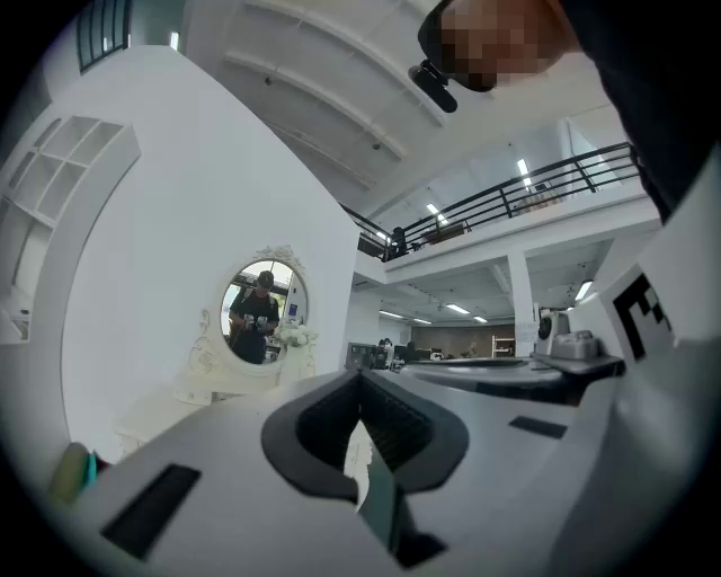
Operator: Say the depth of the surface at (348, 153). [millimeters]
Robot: 3904 millimeters, roughly.
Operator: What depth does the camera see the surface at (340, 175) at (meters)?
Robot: Roughly 4.53 meters.
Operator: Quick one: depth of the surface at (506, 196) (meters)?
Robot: It's 1.74 meters away.
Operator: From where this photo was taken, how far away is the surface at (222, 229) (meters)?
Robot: Maybe 0.70 meters.
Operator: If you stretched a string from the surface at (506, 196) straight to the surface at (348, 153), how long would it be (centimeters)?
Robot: Around 396 centimeters, point to point.
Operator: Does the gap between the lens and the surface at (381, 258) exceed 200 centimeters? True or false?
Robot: True
